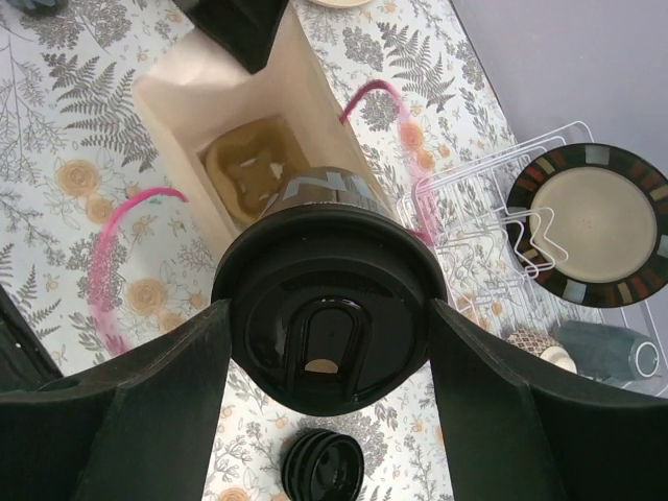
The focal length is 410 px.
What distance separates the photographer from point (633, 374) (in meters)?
0.542

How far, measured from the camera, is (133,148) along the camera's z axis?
460 millimetres

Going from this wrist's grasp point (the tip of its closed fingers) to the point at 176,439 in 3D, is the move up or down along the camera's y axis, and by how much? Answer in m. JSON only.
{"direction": "down", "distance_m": 0.023}

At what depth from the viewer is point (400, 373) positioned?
151 millimetres

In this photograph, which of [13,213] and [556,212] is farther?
[556,212]

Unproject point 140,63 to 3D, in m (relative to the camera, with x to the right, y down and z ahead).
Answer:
(-0.224, -0.222, 0.470)

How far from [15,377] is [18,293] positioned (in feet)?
0.275

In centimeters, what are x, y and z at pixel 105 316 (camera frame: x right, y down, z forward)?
(-24.7, 6.7, 44.0)

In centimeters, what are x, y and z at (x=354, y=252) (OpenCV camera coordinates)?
(0.6, -0.1, 13.1)

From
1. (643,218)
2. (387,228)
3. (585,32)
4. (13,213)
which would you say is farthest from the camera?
(585,32)

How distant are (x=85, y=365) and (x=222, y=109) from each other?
1.062ft

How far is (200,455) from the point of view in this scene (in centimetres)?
11.0

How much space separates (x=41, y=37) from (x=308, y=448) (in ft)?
1.752

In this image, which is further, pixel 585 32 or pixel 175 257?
pixel 585 32

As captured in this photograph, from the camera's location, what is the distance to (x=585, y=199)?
1.756 ft

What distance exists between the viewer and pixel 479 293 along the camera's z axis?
61.7 cm

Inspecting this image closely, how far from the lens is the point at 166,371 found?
0.286 ft

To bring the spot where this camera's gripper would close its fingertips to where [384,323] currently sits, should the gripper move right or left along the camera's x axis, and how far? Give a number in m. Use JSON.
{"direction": "right", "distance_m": 0.019}

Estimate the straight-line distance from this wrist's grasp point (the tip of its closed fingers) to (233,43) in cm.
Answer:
17.9

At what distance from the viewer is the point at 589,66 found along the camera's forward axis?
543mm

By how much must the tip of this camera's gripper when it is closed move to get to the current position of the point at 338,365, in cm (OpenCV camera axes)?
(0.3, 2.2, 0.2)

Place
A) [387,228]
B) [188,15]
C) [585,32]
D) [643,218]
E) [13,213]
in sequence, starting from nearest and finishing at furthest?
[387,228] < [188,15] < [13,213] < [643,218] < [585,32]

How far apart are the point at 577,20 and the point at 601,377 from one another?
488 millimetres

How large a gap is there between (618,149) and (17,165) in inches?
26.13

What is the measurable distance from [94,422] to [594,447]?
0.232 ft

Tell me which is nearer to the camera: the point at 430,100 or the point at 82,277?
the point at 82,277

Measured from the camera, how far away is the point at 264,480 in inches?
19.18
